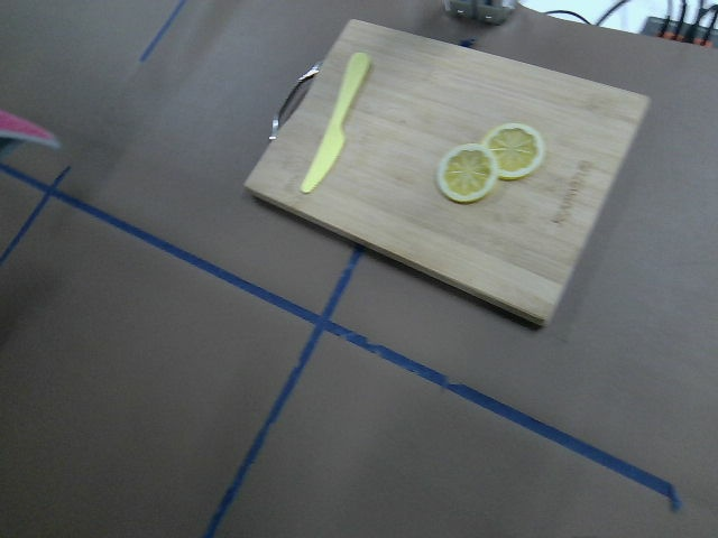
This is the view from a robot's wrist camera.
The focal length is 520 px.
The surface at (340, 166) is 0.016 m above the table.
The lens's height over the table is 0.451 m.
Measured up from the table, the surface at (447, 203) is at 0.015 m.
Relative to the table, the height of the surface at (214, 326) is 0.000 m.
